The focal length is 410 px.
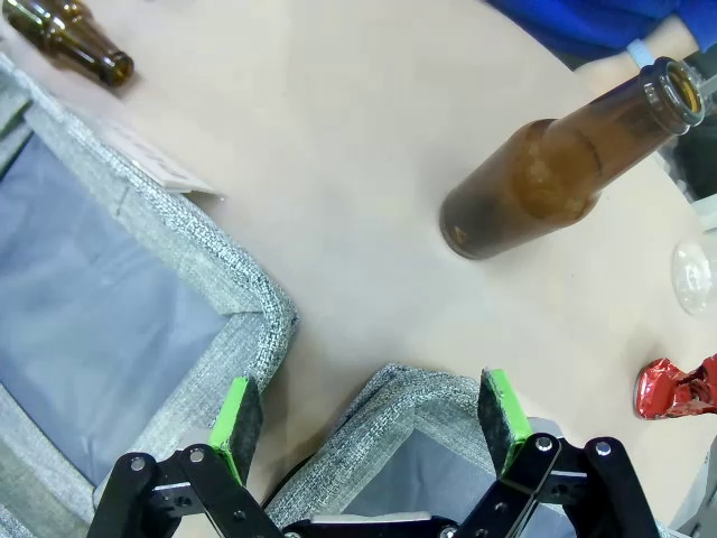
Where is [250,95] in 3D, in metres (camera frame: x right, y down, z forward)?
(-0.078, -0.129, 0.265)

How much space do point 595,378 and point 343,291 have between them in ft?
0.68

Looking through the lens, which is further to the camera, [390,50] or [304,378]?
[390,50]

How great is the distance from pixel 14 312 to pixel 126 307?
3.93 inches

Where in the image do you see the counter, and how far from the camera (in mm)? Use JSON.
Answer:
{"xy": [370, 168], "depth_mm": 270}

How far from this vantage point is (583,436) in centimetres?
26.8

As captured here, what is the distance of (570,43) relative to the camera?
314 millimetres

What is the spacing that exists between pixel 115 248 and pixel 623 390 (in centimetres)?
39.7

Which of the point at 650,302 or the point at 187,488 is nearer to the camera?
the point at 187,488

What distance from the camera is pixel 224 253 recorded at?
0.16 metres

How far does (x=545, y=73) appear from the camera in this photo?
1.005 feet

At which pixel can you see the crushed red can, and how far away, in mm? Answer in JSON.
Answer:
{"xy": [674, 387], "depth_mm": 251}

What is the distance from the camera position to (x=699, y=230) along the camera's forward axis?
0.32m

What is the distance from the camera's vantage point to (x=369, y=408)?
218mm

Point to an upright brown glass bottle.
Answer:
[559,175]

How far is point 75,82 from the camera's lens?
0.25 metres

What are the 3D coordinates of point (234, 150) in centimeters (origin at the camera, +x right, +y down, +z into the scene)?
(-8.5, -8.5, 25.8)

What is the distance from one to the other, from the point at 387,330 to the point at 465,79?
0.677ft

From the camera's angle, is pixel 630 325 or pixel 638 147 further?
pixel 630 325

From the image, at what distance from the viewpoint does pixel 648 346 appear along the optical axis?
28.7 centimetres
